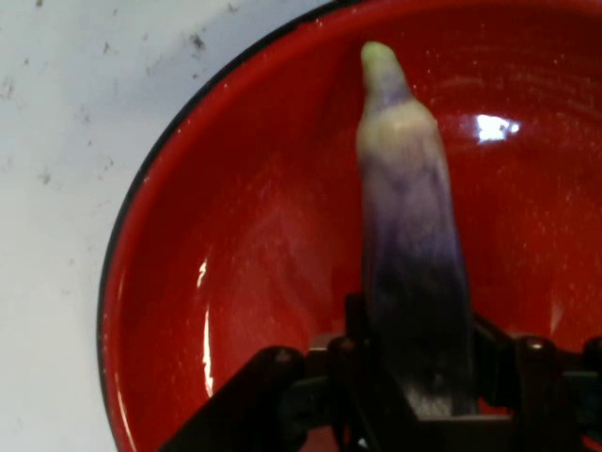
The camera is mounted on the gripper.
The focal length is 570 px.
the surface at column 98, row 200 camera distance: 22.4 centimetres
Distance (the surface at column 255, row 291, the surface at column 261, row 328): 1.5 centimetres
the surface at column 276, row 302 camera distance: 21.7 centimetres
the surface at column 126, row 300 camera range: 19.7 centimetres
